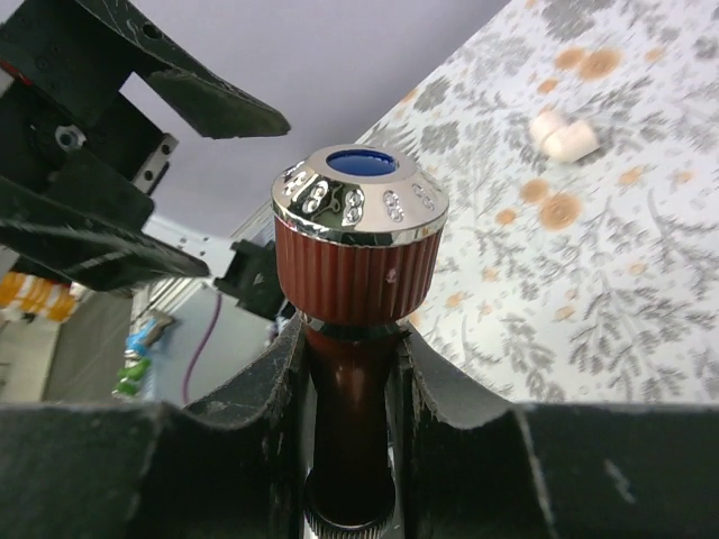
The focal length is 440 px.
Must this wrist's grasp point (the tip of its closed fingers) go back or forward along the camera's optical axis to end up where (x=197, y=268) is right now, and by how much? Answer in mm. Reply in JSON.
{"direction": "forward", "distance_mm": 47}

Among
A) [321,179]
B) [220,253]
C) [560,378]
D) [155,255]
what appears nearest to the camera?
[321,179]

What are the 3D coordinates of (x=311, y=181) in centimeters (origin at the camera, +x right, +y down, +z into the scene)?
(-0.9, -1.8, 8.7)

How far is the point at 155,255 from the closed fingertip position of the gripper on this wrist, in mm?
99

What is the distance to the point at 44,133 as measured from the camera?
0.218 m

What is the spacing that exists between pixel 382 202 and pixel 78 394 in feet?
12.945

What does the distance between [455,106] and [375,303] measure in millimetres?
573

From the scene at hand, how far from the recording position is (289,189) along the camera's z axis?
0.292 ft

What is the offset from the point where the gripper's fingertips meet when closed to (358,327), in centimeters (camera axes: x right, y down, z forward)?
(0.2, -0.5, -5.2)

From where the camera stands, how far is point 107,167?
0.760ft

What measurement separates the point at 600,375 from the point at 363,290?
336mm

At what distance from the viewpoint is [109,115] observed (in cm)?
24.3

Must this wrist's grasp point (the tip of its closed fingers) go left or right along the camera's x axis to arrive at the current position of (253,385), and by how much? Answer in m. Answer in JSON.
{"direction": "left", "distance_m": 0.018}

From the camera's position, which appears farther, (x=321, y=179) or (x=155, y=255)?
(x=155, y=255)

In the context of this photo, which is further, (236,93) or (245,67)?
(245,67)

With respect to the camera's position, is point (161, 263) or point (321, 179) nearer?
point (321, 179)

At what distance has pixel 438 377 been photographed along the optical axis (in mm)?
90

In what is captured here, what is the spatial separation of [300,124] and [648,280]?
22.69 inches

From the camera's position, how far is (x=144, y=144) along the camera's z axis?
0.264 meters

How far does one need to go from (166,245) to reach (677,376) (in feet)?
1.157

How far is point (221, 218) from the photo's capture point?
33.41 inches

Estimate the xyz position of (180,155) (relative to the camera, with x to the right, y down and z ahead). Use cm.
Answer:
(-29.8, -19.4, 73.5)

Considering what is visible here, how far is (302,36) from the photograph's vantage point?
2.127 feet

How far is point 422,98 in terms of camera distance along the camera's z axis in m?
0.655

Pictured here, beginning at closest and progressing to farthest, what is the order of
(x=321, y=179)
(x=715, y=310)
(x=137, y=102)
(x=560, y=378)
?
1. (x=321, y=179)
2. (x=715, y=310)
3. (x=560, y=378)
4. (x=137, y=102)

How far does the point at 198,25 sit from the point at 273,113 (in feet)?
1.632

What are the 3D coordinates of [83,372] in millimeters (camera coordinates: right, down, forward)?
(-2136, 789, 3399)
